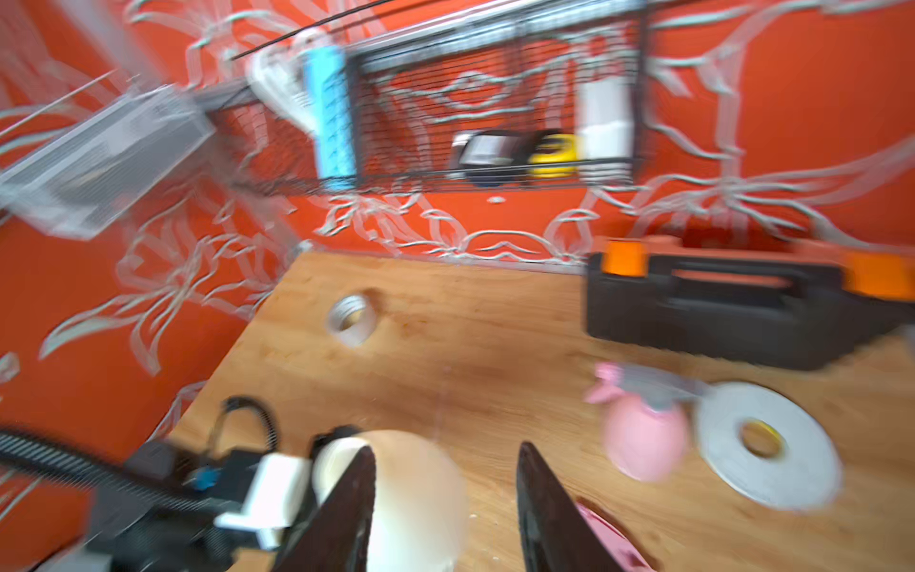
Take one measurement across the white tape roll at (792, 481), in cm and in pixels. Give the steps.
Actual size ≈ 12.3 cm
Edge pixels: (736, 489), (798, 406)
Size in the image = √((798 − 736)² + (489 − 406)²) = 104 px
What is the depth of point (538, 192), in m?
0.528
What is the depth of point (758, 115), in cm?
35.3
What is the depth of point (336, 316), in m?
0.665
